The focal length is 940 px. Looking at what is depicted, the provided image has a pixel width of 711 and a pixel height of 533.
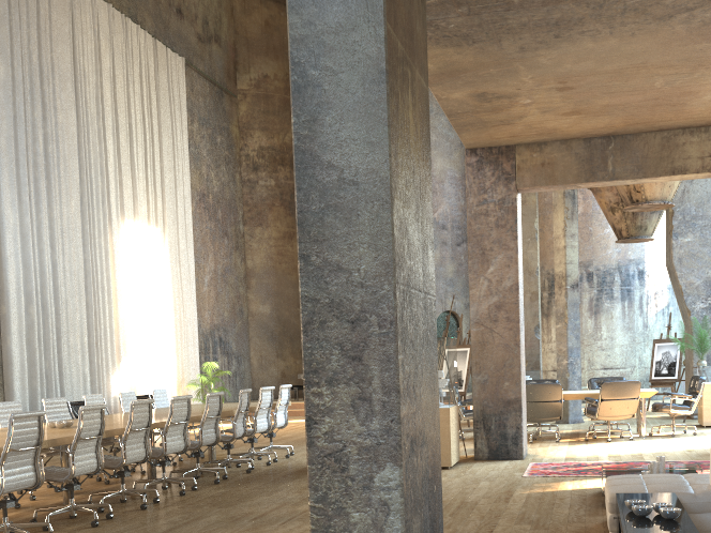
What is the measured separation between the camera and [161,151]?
21885mm

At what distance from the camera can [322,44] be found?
4372mm

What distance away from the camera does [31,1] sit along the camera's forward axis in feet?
56.9

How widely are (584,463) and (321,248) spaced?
7379 mm

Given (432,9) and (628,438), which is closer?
(432,9)

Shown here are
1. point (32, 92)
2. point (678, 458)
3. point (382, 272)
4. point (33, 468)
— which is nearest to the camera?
point (382, 272)

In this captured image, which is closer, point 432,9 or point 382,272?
point 382,272

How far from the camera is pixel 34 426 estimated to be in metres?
7.09

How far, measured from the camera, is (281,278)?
27.5m

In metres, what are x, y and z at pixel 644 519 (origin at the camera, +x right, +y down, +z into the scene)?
(1.58, 1.37, 4.98)

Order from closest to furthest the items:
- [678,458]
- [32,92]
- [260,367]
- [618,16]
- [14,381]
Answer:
1. [618,16]
2. [678,458]
3. [14,381]
4. [32,92]
5. [260,367]

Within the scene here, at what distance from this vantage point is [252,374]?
26806 millimetres

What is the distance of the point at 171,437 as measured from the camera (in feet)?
31.5

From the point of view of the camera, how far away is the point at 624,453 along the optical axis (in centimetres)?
1177

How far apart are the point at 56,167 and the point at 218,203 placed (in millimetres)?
8148

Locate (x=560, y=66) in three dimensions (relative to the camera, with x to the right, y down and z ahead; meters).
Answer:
(1.83, -1.75, 8.85)

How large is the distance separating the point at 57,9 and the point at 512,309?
36.3 ft

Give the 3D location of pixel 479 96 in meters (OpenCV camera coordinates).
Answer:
(1.22, -1.64, 9.71)

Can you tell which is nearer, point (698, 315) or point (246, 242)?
point (698, 315)

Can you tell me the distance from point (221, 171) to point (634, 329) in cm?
1161

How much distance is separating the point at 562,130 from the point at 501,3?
4147 millimetres

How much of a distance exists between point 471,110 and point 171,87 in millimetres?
14044

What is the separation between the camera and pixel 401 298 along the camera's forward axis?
430cm
